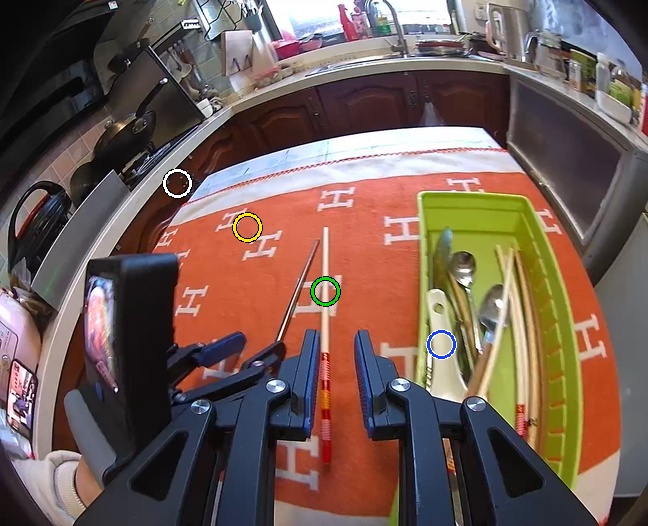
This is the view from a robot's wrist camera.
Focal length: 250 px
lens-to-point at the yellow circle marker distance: 334 mm
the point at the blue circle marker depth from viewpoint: 153 mm
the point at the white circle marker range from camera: 564 mm
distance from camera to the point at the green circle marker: 233 mm
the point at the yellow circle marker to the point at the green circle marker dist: 176 mm
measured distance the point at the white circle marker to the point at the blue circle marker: 732 mm
